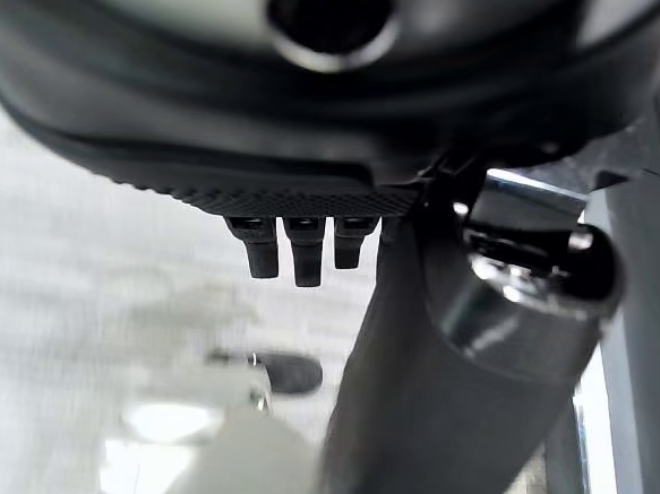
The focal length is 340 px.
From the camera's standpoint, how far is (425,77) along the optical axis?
0.153ft

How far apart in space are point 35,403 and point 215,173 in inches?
24.60

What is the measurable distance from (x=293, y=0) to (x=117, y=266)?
62.0 cm

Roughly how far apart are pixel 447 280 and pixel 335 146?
3.0cm

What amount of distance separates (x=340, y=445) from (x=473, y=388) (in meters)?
0.044

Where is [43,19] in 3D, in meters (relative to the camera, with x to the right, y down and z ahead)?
(-0.037, -0.029, 0.045)

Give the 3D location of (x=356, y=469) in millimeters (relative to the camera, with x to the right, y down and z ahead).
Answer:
(6, 54, 82)

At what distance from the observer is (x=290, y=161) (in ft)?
0.205

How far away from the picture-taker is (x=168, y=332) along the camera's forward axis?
0.554 m

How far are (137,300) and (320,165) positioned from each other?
0.586 m

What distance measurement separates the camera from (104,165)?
6.7 cm

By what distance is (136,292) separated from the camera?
55.7 centimetres

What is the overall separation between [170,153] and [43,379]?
616 mm

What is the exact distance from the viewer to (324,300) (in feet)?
2.100

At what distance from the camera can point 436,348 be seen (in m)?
0.062

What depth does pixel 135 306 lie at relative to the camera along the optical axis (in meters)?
0.550

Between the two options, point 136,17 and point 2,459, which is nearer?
point 136,17

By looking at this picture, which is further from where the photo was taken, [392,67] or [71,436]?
[71,436]

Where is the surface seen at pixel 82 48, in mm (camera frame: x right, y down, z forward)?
(-34, -27, 48)

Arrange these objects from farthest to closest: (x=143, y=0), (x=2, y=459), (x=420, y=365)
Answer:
(x=2, y=459) > (x=420, y=365) > (x=143, y=0)

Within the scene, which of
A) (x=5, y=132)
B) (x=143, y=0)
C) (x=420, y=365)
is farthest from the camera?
(x=5, y=132)

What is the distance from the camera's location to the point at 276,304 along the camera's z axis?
0.617m

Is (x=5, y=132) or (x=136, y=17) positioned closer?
(x=136, y=17)
